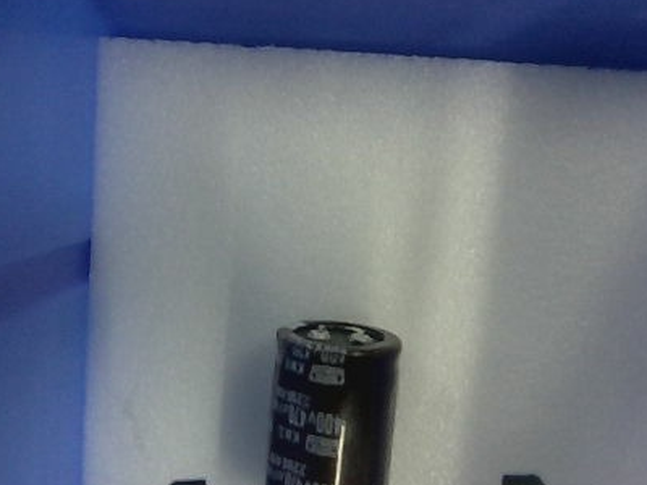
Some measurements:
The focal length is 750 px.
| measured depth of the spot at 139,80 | 205 millimetres |
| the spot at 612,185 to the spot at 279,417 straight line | 107 millimetres |
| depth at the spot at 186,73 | 204 millimetres |
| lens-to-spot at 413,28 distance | 188 millimetres |
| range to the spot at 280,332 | 194 millimetres |
